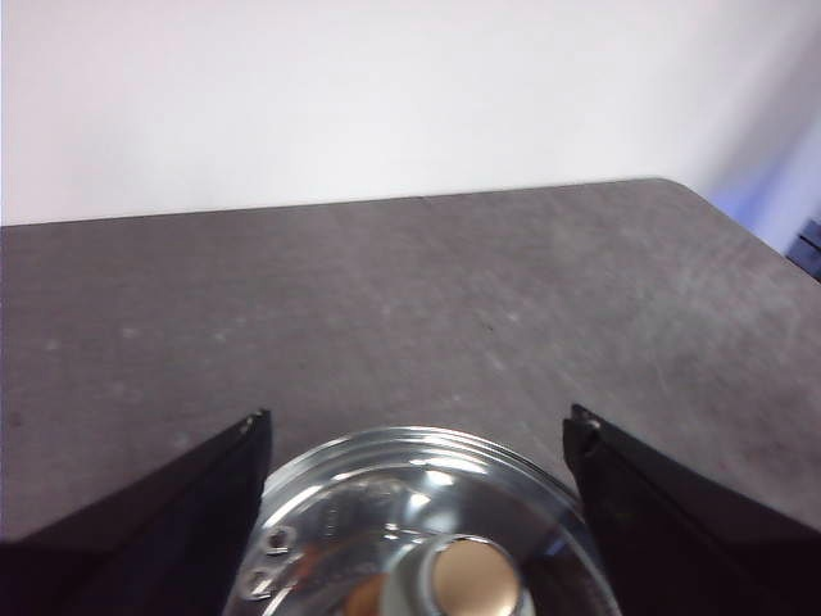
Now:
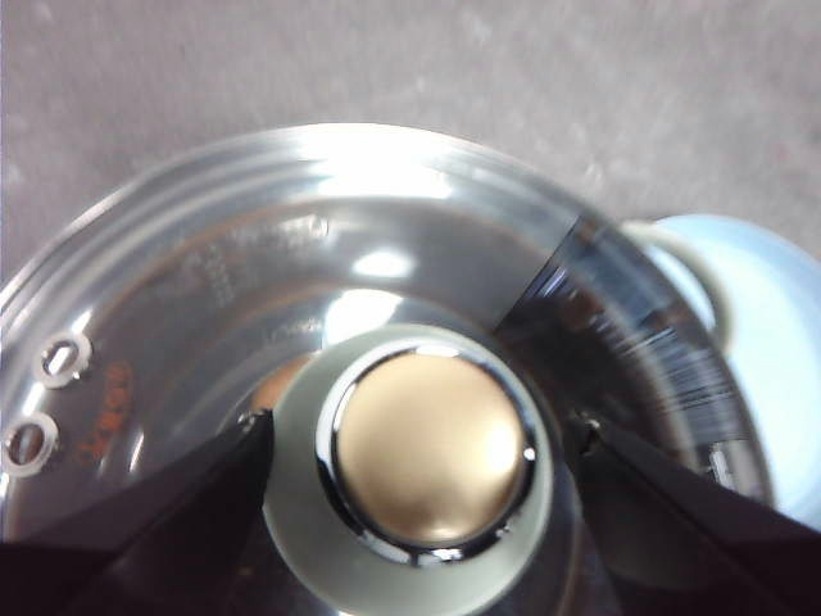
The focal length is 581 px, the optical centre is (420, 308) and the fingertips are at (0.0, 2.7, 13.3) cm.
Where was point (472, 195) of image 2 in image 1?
[496, 474]
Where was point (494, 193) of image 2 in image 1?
[511, 474]
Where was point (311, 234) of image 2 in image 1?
[393, 491]
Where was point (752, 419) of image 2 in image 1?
out of view
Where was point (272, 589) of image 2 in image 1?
out of view
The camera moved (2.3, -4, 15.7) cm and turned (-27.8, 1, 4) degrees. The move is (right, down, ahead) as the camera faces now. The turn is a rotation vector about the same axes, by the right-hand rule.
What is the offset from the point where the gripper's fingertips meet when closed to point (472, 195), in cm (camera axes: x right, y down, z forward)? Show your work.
Same point in image 1: (496, 474)
Lens distortion: small
With the camera's turn undone = (496, 474) rotated by (27.8, -1, -4) degrees = (486, 181)
Disparity in x = 486 - 472 = 14 px
Pixels from centre = 486 - 420 = 66 px
Depth = (focal length · move right - pixels from centre · move ahead) / disparity = (581 · 2.3 - 66 · 15.7) / 14 = (1336.3 - 1036.2) / 14 = 300.1 / 14 = 21.4 cm
Right of the camera = (x - centre x) · depth / focal length = (472 - 420) · 21.4 / 581 = 1.9 cm
Down from the camera = (y - centre y) · depth / focal length = (195 - 308) · 21.4 / 581 = -4.2 cm
Offset = (right, down, depth) - fingertips = (1.9, -4.2, 21.4) - (0.0, 2.7, 13.3) = (1.9, -6.9, 8.1) cm
Would the fingertips close on that exact spot? no
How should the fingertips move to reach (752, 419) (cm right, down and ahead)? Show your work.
Same point in image 1: out of view, so can't triangulate
Estimated depth ≈ 18.6 cm
Right of the camera = (x - centre x) · depth / focal length = (752 - 420) · 18.6 / 581 = 10.6 cm
Down from the camera = (y - centre y) · depth / focal length = (419 - 308) · 18.6 / 581 = 3.6 cm
Offset = (right, down, depth) - fingertips = (10.6, 3.6, 18.6) - (0.0, 2.7, 13.3) = (10.6, 0.9, 5.3) cm
Would the fingertips close on that exact spot? no
